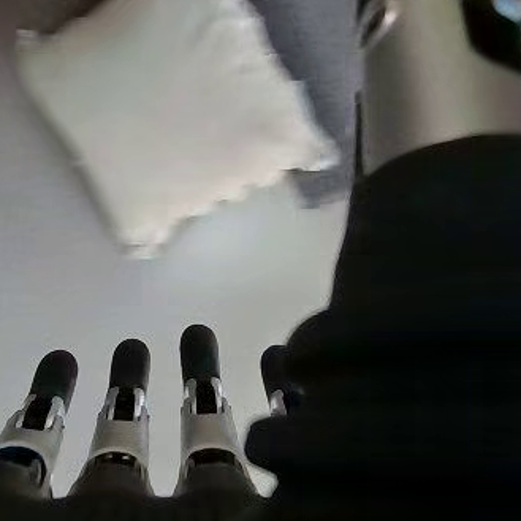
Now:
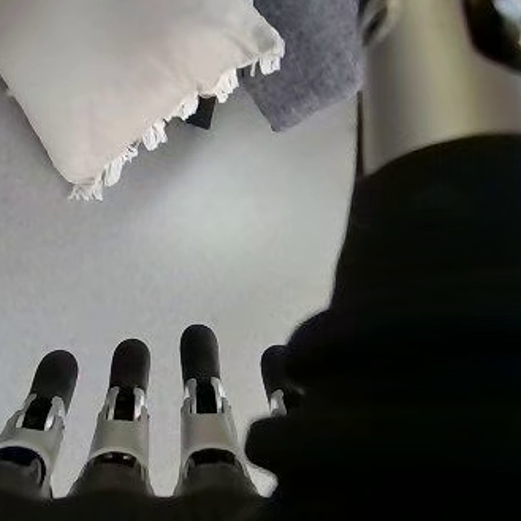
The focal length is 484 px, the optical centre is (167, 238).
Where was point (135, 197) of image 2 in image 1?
[170, 249]
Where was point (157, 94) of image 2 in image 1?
[215, 181]
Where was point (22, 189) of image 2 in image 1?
[83, 245]
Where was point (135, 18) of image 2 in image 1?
[210, 125]
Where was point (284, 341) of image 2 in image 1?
hidden
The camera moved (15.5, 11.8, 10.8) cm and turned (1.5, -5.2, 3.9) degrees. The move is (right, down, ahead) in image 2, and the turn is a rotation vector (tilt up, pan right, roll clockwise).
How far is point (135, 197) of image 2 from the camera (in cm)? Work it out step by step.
Match in image 1: (170, 249)
Lens distortion: small
Without the rotation = (170, 249) rotated by (-1.5, 5.2, -3.9) degrees = (215, 260)
Parallax in x = 215 − 135 = 80 px
Pixels from centre = 215 − 167 = 48 px
Depth = (focal length × move right − pixels from centre × move ahead) ÷ parallax = (484 × 15.5 − 48 × 10.8) ÷ 80 = (7502 − 518.4) ÷ 80 = 6983.6 ÷ 80 = 87.3 cm
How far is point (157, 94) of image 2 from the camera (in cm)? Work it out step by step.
Match in image 1: (215, 181)
Lens distortion: small
Without the rotation = (215, 181) rotated by (-1.5, 5.2, -3.9) degrees = (256, 188)
Parallax in x = 256 − 157 = 99 px
Pixels from centre = 256 − 167 = 89 px
Depth = (focal length × move right − pixels from centre × move ahead) ÷ parallax = (484 × 15.5 − 89 × 10.8) ÷ 99 = (7502 − 961.2) ÷ 99 = 6540.8 ÷ 99 = 66.1 cm
